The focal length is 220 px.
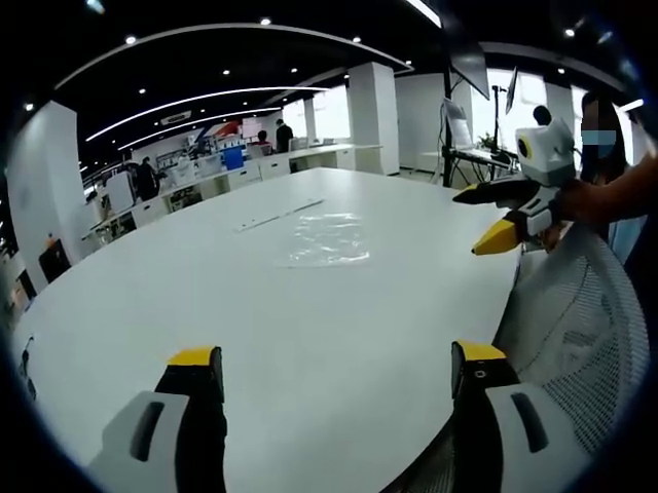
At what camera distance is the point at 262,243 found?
479 mm

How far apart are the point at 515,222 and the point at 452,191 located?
0.690 m

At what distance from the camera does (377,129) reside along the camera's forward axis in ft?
12.237

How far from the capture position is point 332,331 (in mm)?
254

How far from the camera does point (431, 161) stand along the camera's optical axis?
405.3 cm

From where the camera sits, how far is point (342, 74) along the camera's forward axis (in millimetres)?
4012

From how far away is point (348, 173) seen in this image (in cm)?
115.3

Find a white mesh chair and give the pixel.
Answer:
(591,329)

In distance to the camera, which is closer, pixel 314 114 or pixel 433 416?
pixel 433 416

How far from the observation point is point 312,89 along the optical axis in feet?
16.883

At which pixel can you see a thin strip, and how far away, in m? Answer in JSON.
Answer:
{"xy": [278, 217], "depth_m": 0.615}

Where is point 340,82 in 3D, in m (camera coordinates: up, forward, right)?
(4.344, 4.503, 0.144)

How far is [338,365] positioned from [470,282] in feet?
0.789

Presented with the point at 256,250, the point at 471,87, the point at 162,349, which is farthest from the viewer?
the point at 471,87

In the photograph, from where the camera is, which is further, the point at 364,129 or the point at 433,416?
the point at 364,129

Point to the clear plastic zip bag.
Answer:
(327,241)

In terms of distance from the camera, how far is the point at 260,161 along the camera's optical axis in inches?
91.74

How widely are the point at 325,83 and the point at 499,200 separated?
20.608ft

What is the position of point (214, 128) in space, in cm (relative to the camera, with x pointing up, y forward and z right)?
(377.8, 535.0, -381.4)

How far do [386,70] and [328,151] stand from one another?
260.9cm

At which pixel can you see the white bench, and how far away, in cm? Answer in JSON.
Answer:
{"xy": [154, 308], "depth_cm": 28.9}
